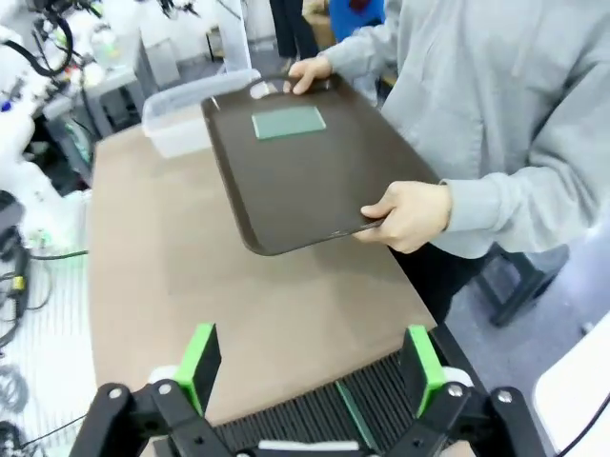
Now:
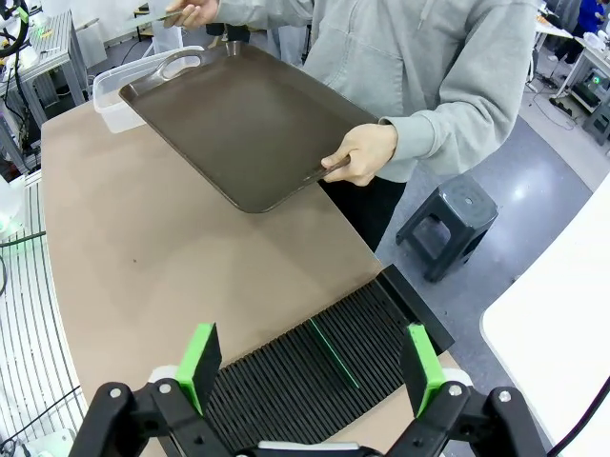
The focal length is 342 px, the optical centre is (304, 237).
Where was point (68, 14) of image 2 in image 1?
[137, 33]
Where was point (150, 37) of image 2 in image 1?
[221, 58]
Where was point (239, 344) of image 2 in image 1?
[262, 393]
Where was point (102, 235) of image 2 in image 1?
[141, 263]
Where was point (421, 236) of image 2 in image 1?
[491, 277]
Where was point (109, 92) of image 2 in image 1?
[160, 116]
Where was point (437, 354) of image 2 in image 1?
hidden
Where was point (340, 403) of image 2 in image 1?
out of view
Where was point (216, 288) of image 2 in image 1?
[248, 331]
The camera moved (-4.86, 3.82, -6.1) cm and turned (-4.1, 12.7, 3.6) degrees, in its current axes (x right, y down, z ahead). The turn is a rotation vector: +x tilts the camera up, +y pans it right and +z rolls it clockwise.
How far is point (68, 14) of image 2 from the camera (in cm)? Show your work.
Match in image 1: (137, 33)
Lens distortion: too large to triangulate
Estimated depth: about 158.0 cm
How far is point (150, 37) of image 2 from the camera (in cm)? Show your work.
Match in image 1: (221, 58)
Lens distortion: too large to triangulate
Estimated depth: about 264.9 cm
